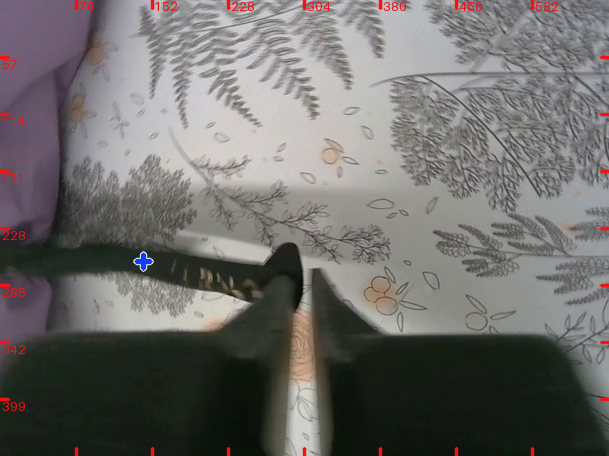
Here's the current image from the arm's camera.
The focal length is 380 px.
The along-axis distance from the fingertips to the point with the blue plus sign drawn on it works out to 3.7 cm.
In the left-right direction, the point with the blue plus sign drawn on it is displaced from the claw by 9.0 cm to the left.
